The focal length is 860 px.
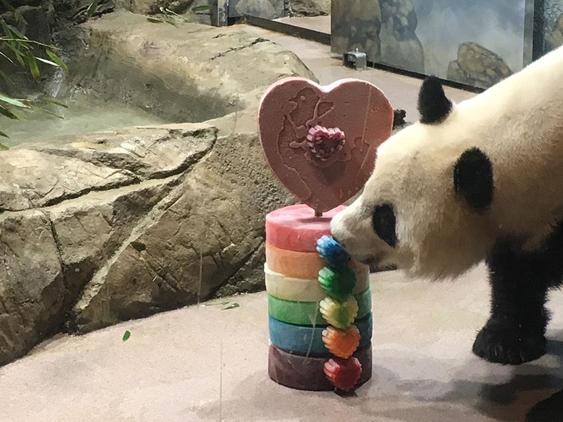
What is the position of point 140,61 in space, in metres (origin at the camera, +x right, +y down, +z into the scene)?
(-0.65, -0.68, 3.96)

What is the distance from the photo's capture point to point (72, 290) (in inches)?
89.7

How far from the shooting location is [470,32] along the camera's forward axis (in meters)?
2.55

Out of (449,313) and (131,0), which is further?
(131,0)

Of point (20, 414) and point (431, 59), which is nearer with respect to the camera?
point (20, 414)

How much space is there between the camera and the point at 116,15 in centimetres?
462

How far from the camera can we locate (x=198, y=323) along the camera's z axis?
91.4 inches

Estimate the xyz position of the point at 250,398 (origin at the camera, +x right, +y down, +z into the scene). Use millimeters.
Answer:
(-67, 401, 1848)

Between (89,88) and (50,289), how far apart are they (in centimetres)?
226

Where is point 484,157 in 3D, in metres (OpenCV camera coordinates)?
(0.36, -0.10, 1.52)

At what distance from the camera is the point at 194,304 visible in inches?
96.8

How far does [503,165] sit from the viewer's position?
1531 millimetres

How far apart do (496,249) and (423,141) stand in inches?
10.0

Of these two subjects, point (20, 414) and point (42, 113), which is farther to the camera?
point (42, 113)

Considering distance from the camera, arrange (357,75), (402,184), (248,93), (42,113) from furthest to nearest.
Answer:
(42,113) > (248,93) > (357,75) > (402,184)

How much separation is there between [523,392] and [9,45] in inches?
109

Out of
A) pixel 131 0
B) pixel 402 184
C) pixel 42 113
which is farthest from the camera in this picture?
pixel 131 0

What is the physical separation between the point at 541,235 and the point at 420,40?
123 cm

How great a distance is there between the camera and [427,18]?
112 inches

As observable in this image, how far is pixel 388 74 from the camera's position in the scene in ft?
7.91

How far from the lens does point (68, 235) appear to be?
7.39 ft

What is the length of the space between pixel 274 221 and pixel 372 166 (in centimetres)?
25

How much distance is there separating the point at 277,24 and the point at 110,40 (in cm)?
161
